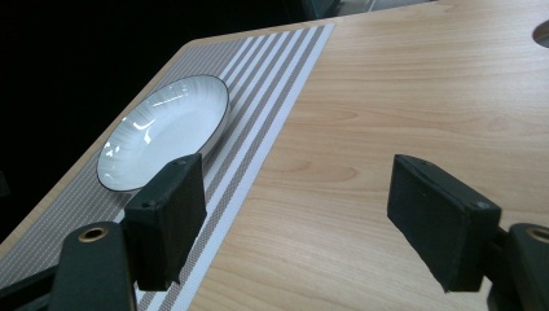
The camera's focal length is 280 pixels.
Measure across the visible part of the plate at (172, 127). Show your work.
Actual size ≈ 17.4 cm
Edge pixels: (97, 163), (228, 101)
Size in pixels = √((228 - 97)² + (163 - 101)²) = 145 px
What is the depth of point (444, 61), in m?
0.261
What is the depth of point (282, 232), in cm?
21.8
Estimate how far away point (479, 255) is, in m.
0.066
